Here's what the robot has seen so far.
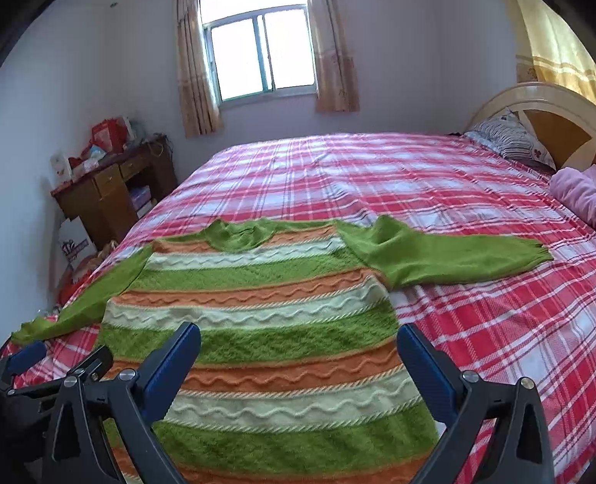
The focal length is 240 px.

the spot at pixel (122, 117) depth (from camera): 160 cm
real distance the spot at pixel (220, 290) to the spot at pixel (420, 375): 29 cm
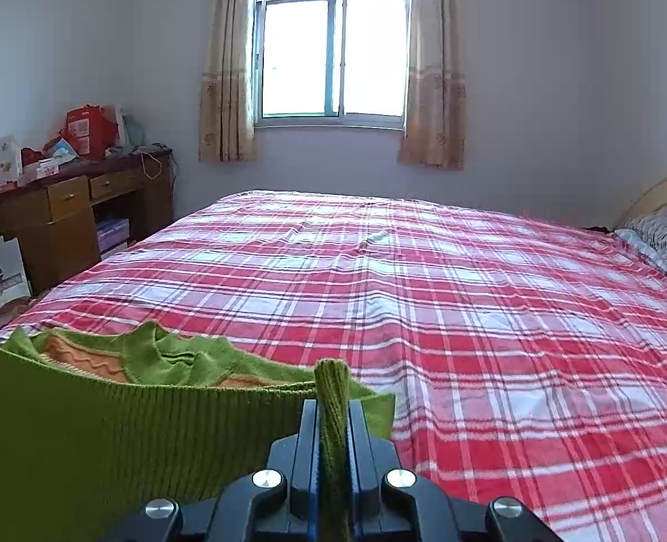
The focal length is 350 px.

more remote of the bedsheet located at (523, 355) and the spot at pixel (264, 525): the bedsheet located at (523, 355)
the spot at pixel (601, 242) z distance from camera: 103 cm
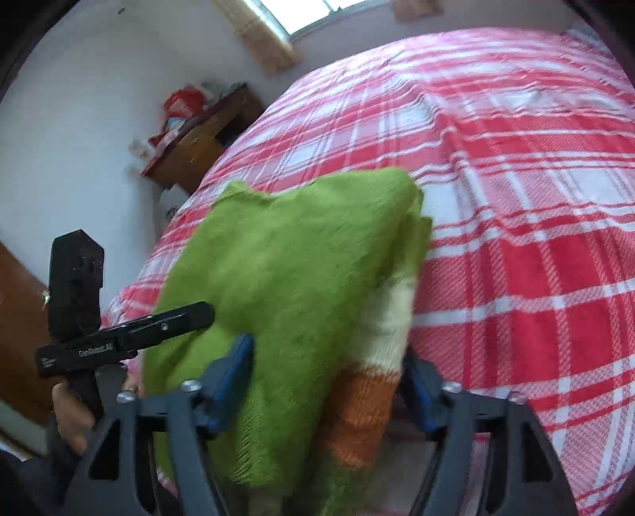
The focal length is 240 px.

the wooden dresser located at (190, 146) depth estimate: 139 cm
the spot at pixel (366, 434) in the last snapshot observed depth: 8 cm
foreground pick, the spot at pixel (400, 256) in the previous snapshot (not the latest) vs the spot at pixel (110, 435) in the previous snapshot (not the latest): the spot at pixel (110, 435) in the previous snapshot (not the latest)
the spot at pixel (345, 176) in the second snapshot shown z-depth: 213 cm
